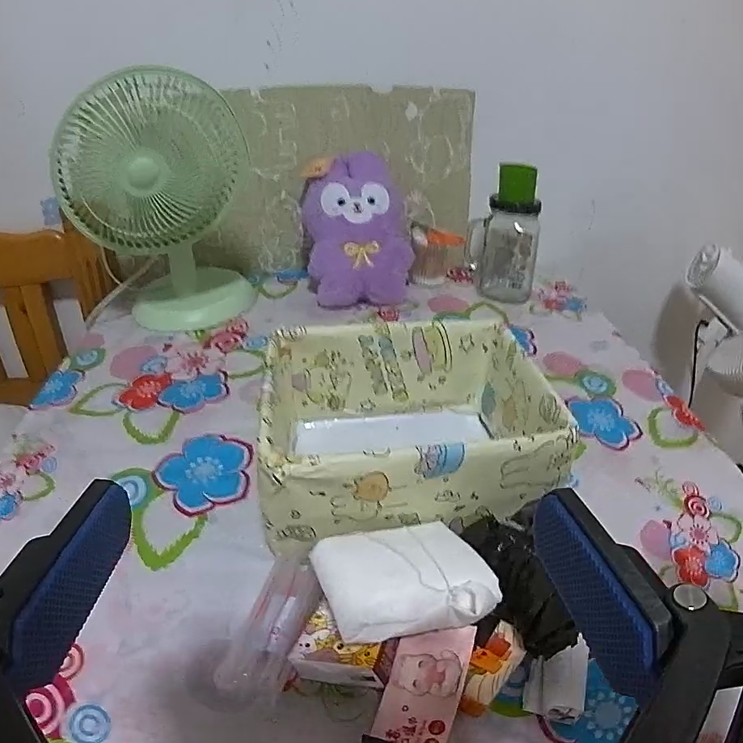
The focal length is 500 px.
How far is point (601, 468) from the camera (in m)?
0.372
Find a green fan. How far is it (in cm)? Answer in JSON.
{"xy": [151, 149], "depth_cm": 45.7}
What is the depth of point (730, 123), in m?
0.645
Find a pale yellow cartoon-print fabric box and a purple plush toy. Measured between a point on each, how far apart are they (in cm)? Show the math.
Pale yellow cartoon-print fabric box: pixel (375, 367), depth ≈ 40.8 cm
Purple plush toy: pixel (353, 210), depth ≈ 63.2 cm
Offset across the image ≈ 19.3 cm
Depth offset = 63.2 − 40.8 = 22.4 cm
Straight-line distance = √(offset across the image² + depth offset²) = √(19.3² + 22.4²) = 29.6 cm
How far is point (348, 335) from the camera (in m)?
0.395
